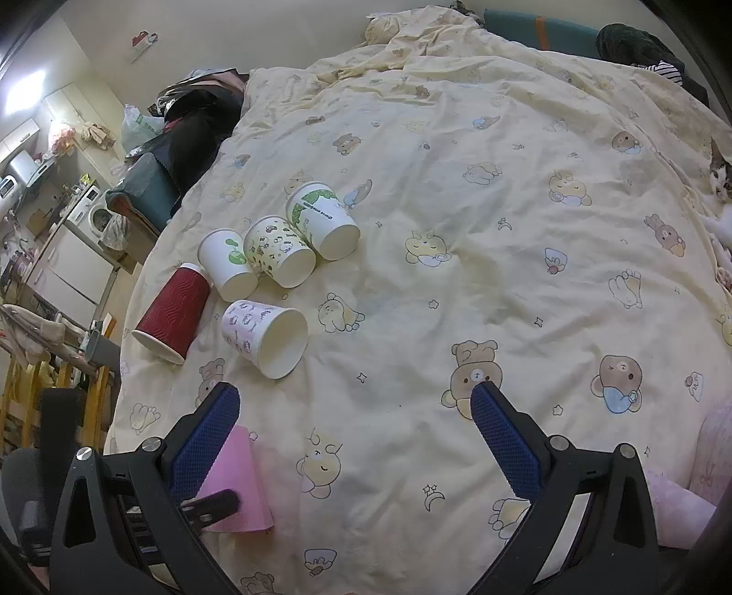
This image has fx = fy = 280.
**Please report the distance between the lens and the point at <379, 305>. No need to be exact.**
282 mm

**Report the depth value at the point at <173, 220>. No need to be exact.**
499 mm

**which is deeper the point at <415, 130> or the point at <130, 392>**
the point at <415, 130>

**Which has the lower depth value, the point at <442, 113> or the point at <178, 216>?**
the point at <442, 113>

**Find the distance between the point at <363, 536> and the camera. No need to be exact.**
165 mm

